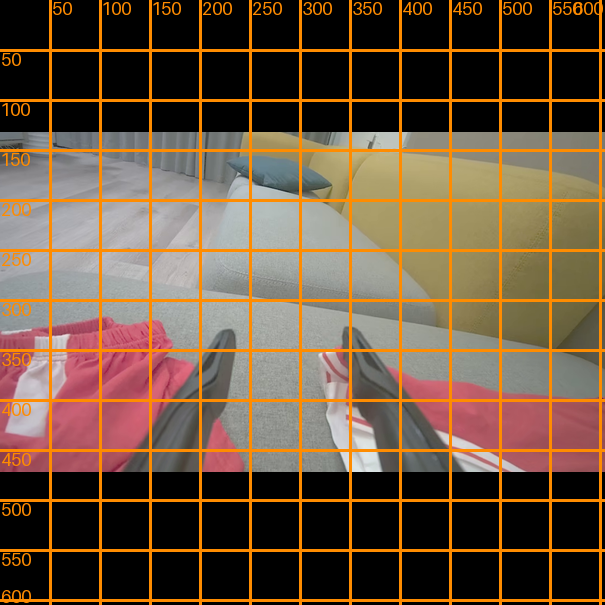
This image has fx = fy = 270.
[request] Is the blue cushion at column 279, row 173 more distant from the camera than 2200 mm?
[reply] No.
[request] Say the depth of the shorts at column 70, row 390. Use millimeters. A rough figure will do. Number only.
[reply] 148
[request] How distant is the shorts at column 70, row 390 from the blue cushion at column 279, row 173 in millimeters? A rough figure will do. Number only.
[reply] 1553
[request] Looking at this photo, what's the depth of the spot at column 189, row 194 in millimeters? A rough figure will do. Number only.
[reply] 2387
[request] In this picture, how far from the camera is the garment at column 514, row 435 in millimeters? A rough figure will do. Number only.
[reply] 214
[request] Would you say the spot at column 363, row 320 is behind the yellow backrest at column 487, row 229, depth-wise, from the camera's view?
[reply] No.
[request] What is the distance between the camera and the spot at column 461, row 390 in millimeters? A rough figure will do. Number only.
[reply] 236
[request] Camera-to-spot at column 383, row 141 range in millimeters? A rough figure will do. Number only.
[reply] 1906
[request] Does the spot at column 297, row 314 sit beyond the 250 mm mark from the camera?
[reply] Yes.
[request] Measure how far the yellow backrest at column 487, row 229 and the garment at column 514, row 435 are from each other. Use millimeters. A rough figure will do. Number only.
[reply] 550
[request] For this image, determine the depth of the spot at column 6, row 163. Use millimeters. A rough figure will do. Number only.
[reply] 1813
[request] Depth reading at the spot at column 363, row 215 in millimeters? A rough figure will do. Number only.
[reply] 1251
